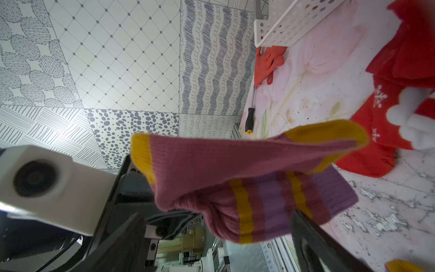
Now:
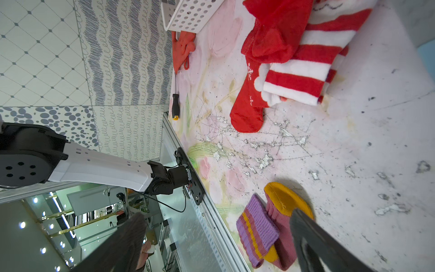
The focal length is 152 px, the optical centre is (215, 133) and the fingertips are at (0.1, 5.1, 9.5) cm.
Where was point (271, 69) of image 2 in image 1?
[433, 98]
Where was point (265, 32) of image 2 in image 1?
[428, 44]
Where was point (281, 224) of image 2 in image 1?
out of view
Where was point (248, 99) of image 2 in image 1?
[369, 132]
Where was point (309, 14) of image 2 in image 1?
out of view
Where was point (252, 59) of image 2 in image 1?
[387, 79]
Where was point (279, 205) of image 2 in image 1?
out of view
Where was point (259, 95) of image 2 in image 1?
[394, 130]
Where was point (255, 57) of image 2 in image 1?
[399, 78]
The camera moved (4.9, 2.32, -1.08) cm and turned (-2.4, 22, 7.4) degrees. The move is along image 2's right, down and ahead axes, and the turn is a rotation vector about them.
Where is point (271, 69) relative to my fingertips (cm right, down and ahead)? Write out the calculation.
Match in image 1: (433, 98)
Lens distortion: small
Without the rotation = (433, 98) rotated by (2.4, -22, -7.4) degrees = (311, 87)
Disparity in x = 311 - 271 = 40 px
Pixels from centre = 311 - 215 = 96 px
Depth = (focal length · move right - pixels from centre · move ahead) / disparity = (152 · 4.9 - 96 · (-1.08)) / 40 = (744.8 - (-103.68)) / 40 = 848.48 / 40 = 21.2 cm
Right of the camera ≈ 7.9 cm
Down from the camera ≈ -8.2 cm
From the fingertips = (right, down, depth) - fingertips = (7.9, -8.2, 21.2) - (0.1, 5.1, 9.5) = (7.8, -13.3, 11.7) cm
Would the fingertips close on that exact spot? no
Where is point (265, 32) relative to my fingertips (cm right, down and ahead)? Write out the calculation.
Match in image 1: (428, 44)
Lens distortion: small
Without the rotation = (428, 44) rotated by (2.4, -22, -7.4) degrees = (306, 48)
Disparity in x = 306 - 265 = 41 px
Pixels from centre = 306 - 215 = 91 px
Depth = (focal length · move right - pixels from centre · move ahead) / disparity = (152 · 4.9 - 91 · (-1.08)) / 41 = (744.8 - (-98.28)) / 41 = 843.08 / 41 = 20.6 cm
Right of the camera ≈ 6.8 cm
Down from the camera ≈ -12.7 cm
From the fingertips = (right, down, depth) - fingertips = (6.8, -12.7, 20.6) - (0.1, 5.1, 9.5) = (6.7, -17.8, 11.1) cm
Would the fingertips close on that exact spot? no
